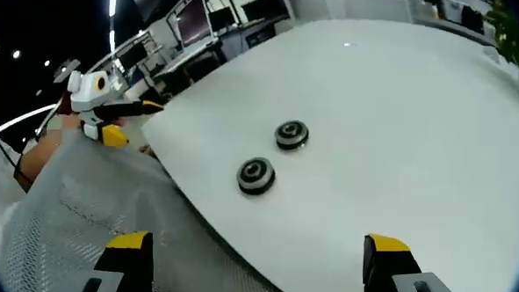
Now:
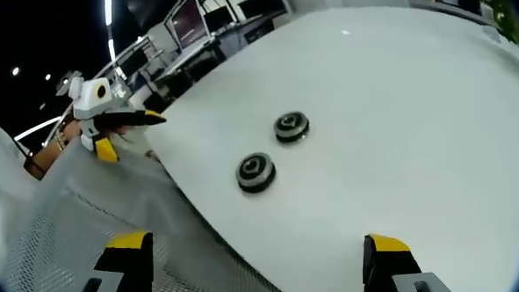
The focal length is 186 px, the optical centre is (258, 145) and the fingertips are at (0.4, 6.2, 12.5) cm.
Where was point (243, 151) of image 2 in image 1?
[244, 155]
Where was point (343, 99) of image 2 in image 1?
[343, 110]
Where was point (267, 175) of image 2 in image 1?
[268, 179]
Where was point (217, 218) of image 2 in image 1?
[217, 219]
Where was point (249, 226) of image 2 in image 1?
[250, 227]
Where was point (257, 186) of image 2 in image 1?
[258, 188]
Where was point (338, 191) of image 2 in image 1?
[336, 196]
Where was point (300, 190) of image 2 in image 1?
[299, 194]
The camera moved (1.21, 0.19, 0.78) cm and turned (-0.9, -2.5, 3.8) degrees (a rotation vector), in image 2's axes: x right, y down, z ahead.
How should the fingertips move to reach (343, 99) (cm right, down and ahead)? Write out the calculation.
In image 1: (343, 110)
Lens distortion: small
Without the rotation = (343, 110) rotated by (0.9, 2.5, -3.8) degrees = (351, 100)
Disparity in x = 351 - 343 = 8 px, too small to triangulate
Estimated depth ~ 23.4 cm
Right of the camera ~ 11.9 cm
Down from the camera ~ -6.3 cm
From the fingertips = (right, down, depth) - fingertips = (11.9, -6.3, 23.4) - (0.4, 6.2, 12.5) = (11.5, -12.5, 10.9) cm
Is that point where the fingertips would close? no
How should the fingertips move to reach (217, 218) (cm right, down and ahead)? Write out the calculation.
In image 1: (217, 219)
Lens distortion: too large to triangulate
Estimated depth ~ 18.7 cm
Right of the camera ~ -4.5 cm
Down from the camera ~ 7.9 cm
From the fingertips = (right, down, depth) - fingertips = (-4.5, 7.9, 18.7) - (0.4, 6.2, 12.5) = (-4.9, 1.7, 6.2) cm
Is that point where the fingertips would close? no
